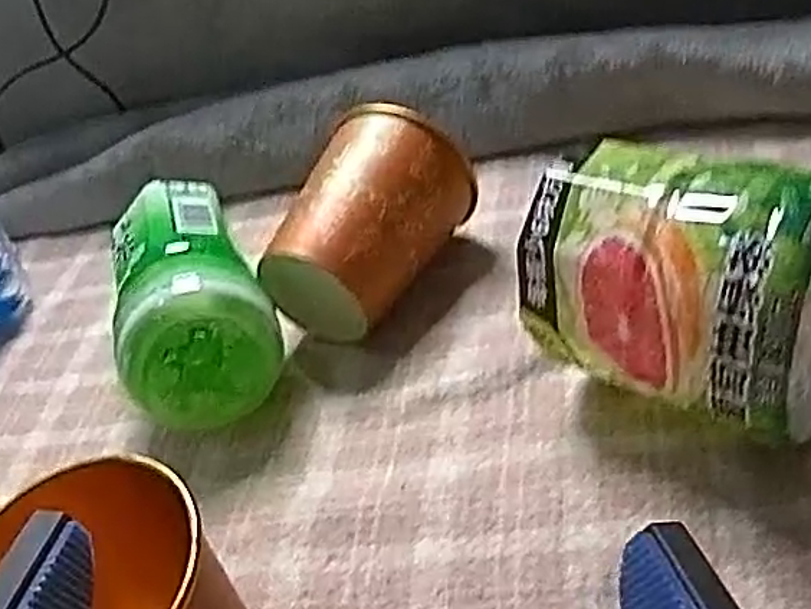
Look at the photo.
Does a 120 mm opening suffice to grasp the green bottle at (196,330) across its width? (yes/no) yes
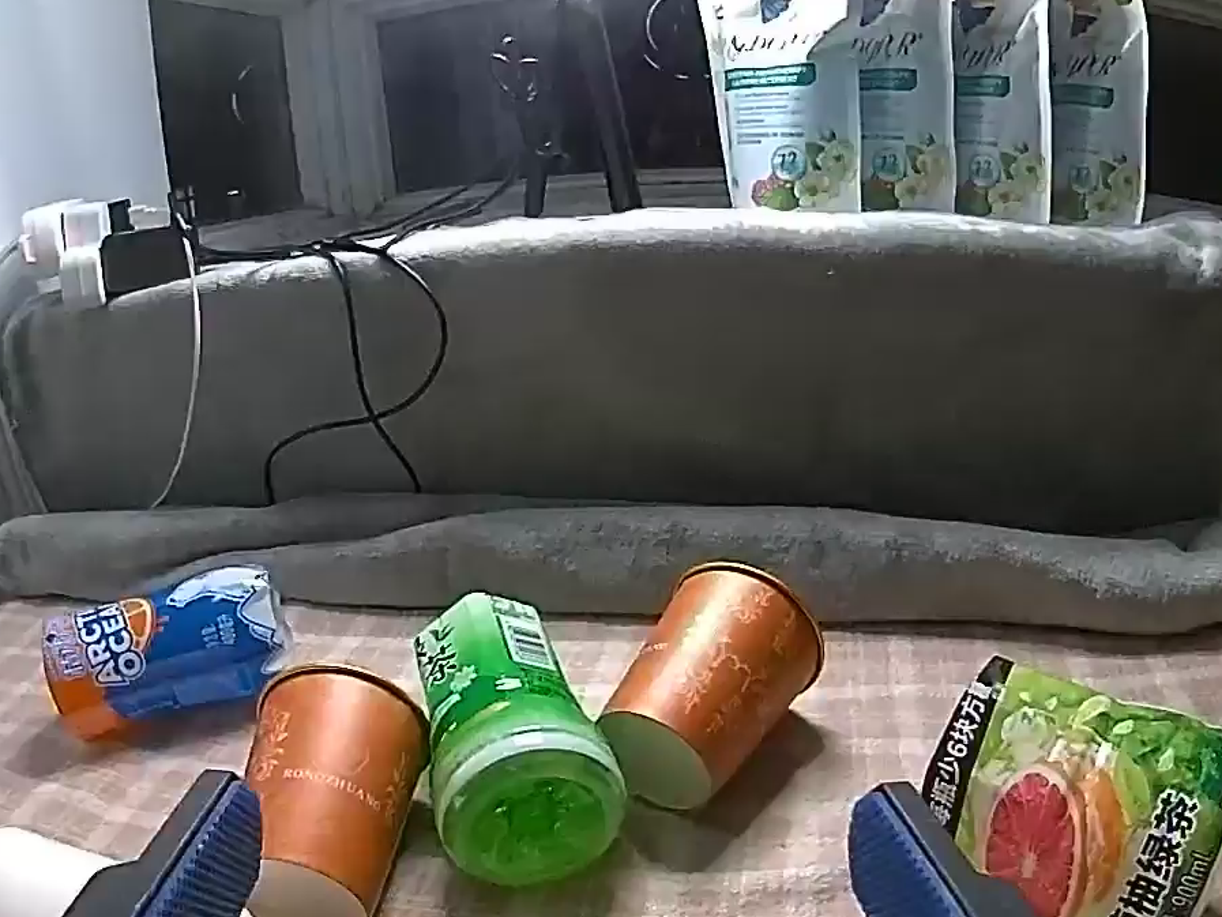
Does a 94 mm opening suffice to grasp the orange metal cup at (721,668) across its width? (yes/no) yes
